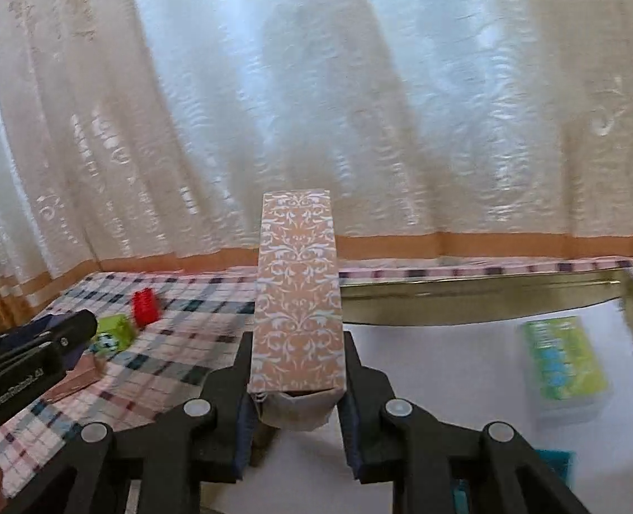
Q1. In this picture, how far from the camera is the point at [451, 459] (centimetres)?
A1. ~6 centimetres

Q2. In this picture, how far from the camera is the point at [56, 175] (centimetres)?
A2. ~49 centimetres

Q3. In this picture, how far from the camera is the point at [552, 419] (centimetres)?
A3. ~16 centimetres

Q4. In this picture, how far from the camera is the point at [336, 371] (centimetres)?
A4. ~9 centimetres

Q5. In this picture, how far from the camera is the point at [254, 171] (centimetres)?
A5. ~40 centimetres

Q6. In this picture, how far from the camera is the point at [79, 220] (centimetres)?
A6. ~53 centimetres

